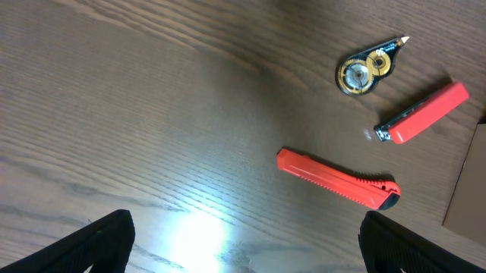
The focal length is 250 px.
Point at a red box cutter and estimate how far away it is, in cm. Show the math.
Position in the image: (377, 193)
Opposite edges: (277, 162), (397, 199)
Span in pixels = √((397 − 277)² + (199 − 162)²) = 126 px
Real span ≈ 14.5 cm
Depth = focal length × real span / span in pixels = 250 × 14.5 / 126 = 28.8 cm
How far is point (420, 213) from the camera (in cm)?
29.9
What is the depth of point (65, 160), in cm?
28.5
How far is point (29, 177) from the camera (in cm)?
28.4
